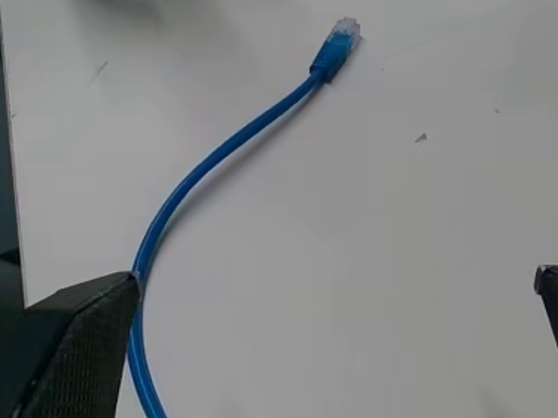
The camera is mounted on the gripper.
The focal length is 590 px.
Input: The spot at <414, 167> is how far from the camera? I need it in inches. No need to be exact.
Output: 9 inches.
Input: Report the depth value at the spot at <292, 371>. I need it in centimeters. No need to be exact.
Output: 18 centimeters.
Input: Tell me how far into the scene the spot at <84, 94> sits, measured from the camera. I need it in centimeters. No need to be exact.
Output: 27 centimeters.
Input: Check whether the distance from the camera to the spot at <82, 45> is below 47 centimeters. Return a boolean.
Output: True
